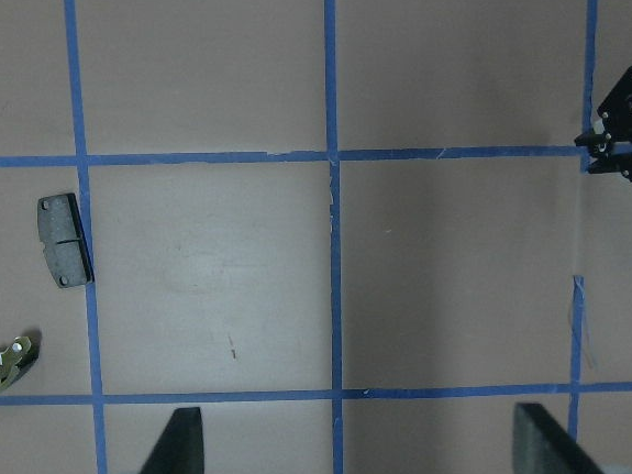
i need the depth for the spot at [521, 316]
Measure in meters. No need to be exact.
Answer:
0.51 m
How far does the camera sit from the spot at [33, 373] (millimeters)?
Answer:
507 mm
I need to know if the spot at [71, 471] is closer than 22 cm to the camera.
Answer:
no
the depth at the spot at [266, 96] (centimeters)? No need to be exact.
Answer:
48 cm
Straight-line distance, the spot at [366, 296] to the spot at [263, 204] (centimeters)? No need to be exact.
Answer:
14 cm
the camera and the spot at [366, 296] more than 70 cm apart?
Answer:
no
